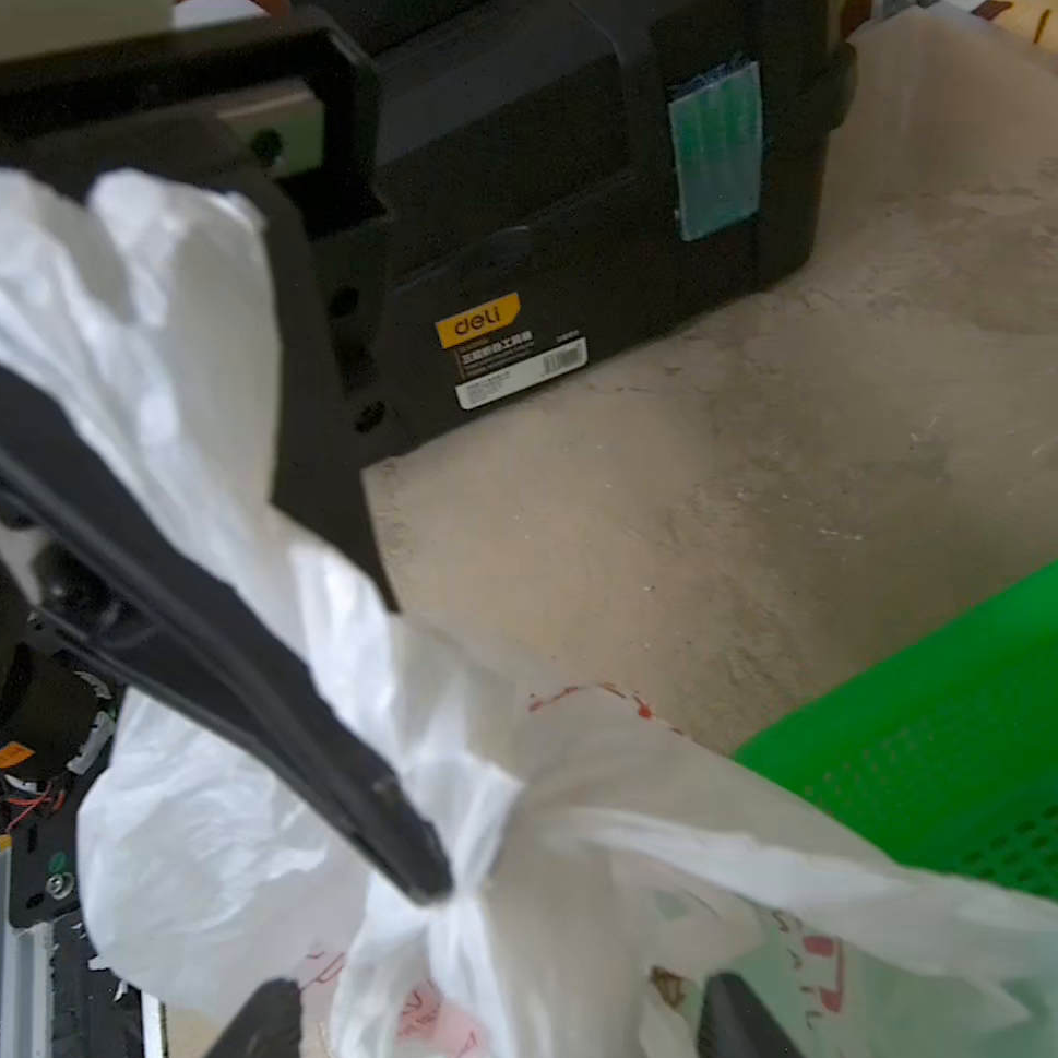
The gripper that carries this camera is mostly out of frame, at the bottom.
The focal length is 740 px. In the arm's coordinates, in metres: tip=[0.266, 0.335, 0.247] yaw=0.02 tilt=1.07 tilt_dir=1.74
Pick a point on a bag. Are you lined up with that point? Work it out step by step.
Bag: at (80, 308)
Spot straight below the gripper: (499, 1018)
Error right in the picture ≈ -0.020 m
Error up in the picture ≈ 0.045 m
Picture right, in the arm's axes = (cos(yaw), sin(yaw)) = (cos(0.02), sin(0.02)) = (1.000, 0.020)
Picture up, in the arm's axes = (-sin(yaw), cos(yaw)) = (-0.020, 1.000)
Move = error right × picture right + error up × picture up = -0.020 × (1.000, 0.020) + 0.045 × (-0.020, 1.000) = (-0.021, 0.045) m
Target = tip + move = (0.266, 0.335) + (-0.021, 0.045) = (0.245, 0.380) m
Length of the move = √((-0.021)² + 0.045²) = 0.050 m
Lined up (within 0.02 m)? 0.050 ≥ 0.02, so no
